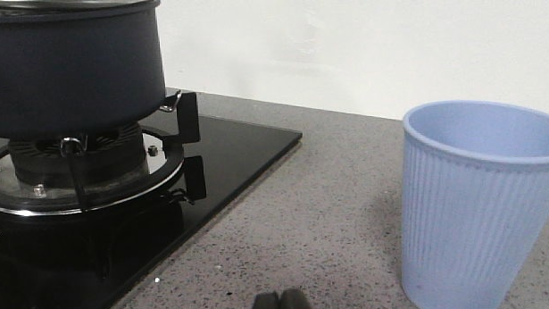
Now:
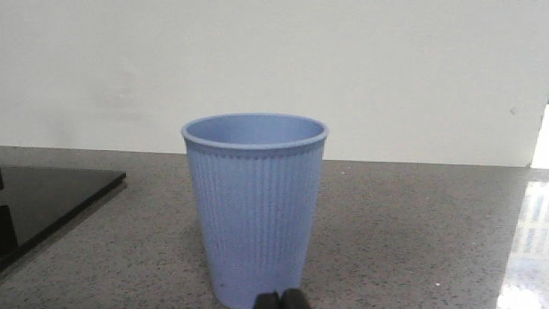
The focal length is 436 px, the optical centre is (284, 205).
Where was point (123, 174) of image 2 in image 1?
[300, 134]
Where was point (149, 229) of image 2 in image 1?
[329, 201]
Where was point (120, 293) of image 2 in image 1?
[309, 269]
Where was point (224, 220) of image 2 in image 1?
[441, 228]
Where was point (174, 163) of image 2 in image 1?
[346, 125]
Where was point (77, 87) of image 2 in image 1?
[262, 39]
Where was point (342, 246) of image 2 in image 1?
[546, 254]
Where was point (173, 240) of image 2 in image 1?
[354, 217]
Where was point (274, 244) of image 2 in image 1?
[492, 260]
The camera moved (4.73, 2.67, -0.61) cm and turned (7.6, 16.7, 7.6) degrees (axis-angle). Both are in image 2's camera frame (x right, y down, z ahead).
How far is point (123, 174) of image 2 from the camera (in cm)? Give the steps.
Match in image 1: (300, 134)
Lens distortion: small
With the camera's turn undone = (300, 134) rotated by (-7.6, -16.7, -7.6) degrees = (165, 198)
Disparity in x = 165 - 123 = 42 px
Pixels from centre = 165 - 284 = -119 px
Depth = (focal length * move right - pixels from centre * move ahead) / disparity = (436 * 4.73 - (-119) * (-0.61)) / 42 = (2062.28 - 72.59) / 42 = 1989.69 / 42 = 47.4 cm
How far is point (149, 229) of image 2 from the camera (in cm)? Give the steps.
Match in image 1: (329, 201)
Lens distortion: small
With the camera's turn undone = (329, 201) rotated by (-7.6, -16.7, -7.6) degrees = (204, 262)
Disparity in x = 204 - 149 = 55 px
Pixels from centre = 204 - 284 = -80 px
Depth = (focal length * move right - pixels from centre * move ahead) / disparity = (436 * 4.73 - (-80) * (-0.61)) / 55 = (2062.28 - 48.8) / 55 = 2013.48 / 55 = 36.6 cm
